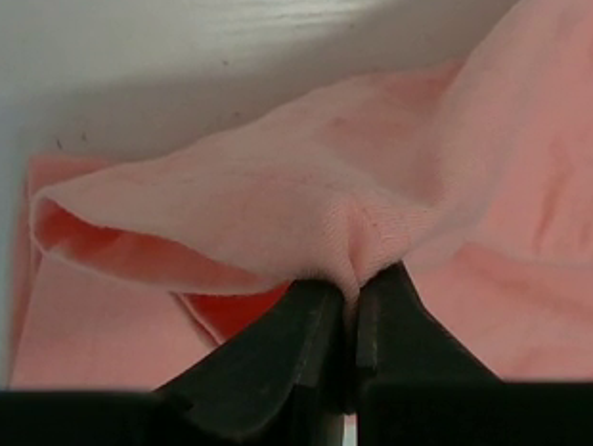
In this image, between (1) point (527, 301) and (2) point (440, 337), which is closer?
(2) point (440, 337)

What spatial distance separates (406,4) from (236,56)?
0.060 m

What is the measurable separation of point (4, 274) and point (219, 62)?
3.98 inches

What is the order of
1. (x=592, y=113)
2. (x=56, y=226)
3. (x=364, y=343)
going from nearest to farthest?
(x=364, y=343) < (x=56, y=226) < (x=592, y=113)

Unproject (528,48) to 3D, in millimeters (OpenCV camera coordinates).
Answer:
(75, -56, 230)

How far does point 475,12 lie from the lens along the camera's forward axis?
0.252 metres

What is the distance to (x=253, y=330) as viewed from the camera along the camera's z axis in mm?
101

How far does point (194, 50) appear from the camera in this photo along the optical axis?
24.5 centimetres

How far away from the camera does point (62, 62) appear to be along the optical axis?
0.794ft

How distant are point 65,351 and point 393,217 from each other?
0.167 metres

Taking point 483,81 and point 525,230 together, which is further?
point 525,230

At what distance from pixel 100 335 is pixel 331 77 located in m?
0.120

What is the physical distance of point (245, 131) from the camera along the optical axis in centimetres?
23.8

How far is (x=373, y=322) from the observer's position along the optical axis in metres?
0.102

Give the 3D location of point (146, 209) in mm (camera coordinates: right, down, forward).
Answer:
(-34, -3, 176)

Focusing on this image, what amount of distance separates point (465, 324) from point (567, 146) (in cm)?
7.7

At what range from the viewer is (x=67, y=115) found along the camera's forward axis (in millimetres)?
248

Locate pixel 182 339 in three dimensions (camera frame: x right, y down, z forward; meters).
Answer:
(-0.039, 0.041, 0.274)

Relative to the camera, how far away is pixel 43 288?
26.2cm

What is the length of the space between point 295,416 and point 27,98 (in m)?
0.192

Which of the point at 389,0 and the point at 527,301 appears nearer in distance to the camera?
the point at 389,0

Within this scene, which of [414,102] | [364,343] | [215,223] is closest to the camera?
[364,343]

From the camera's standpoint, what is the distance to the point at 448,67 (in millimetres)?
250
